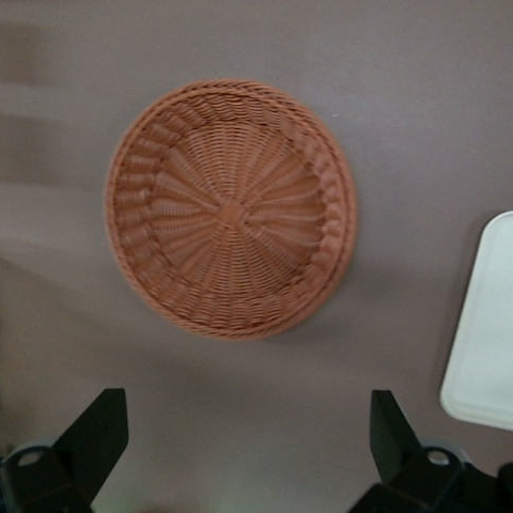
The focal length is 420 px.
Compared with the fingertips, the round reddish-brown wicker basket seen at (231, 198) sits off to the side by 4.8 cm left.
Depth-wise, along the approach, the round reddish-brown wicker basket lies in front of the fingers by 35.3 cm.
Seen from the wrist camera, the round reddish-brown wicker basket sits off the gripper axis vertically, at 7.2 cm up.
